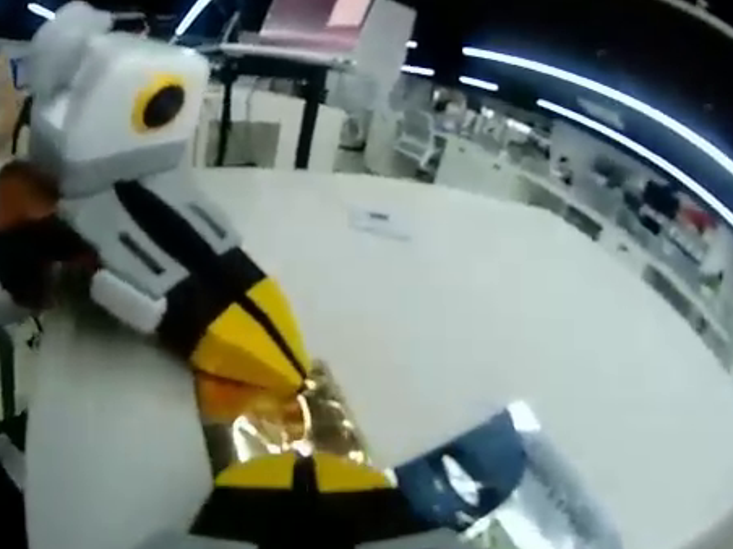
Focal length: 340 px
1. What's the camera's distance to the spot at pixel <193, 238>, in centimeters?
~14.0 centimeters
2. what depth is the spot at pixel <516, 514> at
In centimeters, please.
~11.7 centimeters
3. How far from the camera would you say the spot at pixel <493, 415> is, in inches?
~6.7 inches
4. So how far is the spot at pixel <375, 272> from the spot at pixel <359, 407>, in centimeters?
~13.3 centimeters
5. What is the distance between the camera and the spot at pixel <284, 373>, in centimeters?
~13.6 centimeters
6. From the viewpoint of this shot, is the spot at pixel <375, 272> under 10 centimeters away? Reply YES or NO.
NO
